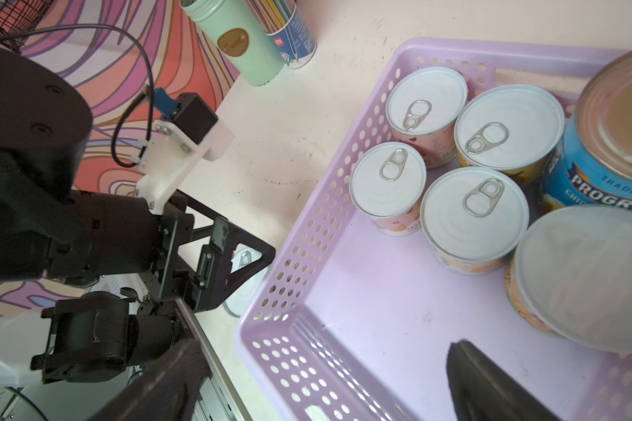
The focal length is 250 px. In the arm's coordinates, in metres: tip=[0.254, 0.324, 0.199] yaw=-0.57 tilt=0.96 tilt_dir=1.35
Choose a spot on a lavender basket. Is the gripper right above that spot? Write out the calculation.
Lavender basket: at (370, 299)
Where the gripper would land: (412, 342)
Offset right in the image ≈ -0.041 m
Offset up in the image ≈ 0.039 m
Image right, in the arm's axes = (cos(yaw), sin(yaw)) = (cos(-0.57), sin(-0.57)) = (0.842, -0.540)
Image up, in the arm's axes = (-sin(yaw), cos(yaw)) = (0.540, 0.842)
Move = offset right * image right + offset up * image up = -0.041 * (0.842, -0.540) + 0.039 * (0.540, 0.842) = (-0.013, 0.055) m
New position = tip + move = (0.254, 0.324) + (-0.013, 0.055) = (0.241, 0.379) m
Distance to move = sqrt((-0.013)^2 + 0.055^2) = 0.057 m
Lined up (within 0.02 m)? 0.057 >= 0.02, so no
